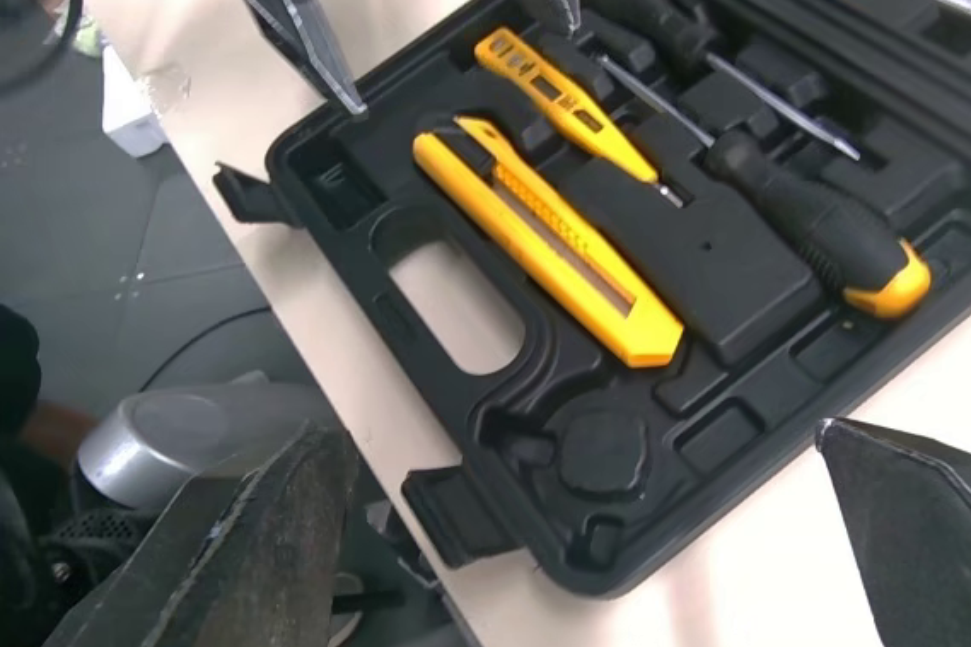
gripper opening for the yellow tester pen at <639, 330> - 2.7 centimetres.
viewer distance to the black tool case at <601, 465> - 20.1 centimetres.
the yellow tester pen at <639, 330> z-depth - 21.5 centimetres.
